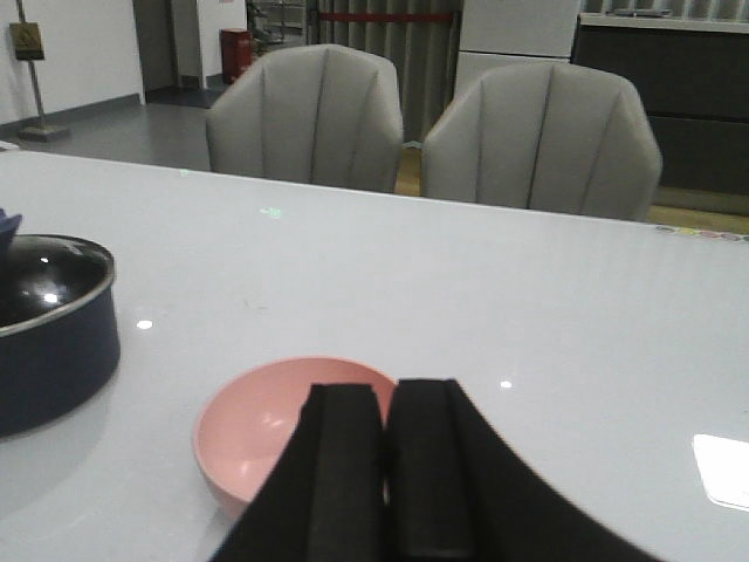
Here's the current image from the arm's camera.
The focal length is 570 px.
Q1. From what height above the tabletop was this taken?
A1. 0.299 m

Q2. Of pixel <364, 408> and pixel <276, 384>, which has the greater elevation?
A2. pixel <364, 408>

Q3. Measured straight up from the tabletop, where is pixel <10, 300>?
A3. 0.094 m

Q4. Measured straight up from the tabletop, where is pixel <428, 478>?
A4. 0.239 m

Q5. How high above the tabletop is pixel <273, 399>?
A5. 0.039 m

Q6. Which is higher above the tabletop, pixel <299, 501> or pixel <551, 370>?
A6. pixel <299, 501>

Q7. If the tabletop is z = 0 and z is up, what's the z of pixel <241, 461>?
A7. 0.019 m

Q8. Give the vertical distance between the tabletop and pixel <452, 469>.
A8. 0.239 m

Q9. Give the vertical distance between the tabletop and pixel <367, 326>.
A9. 0.000 m

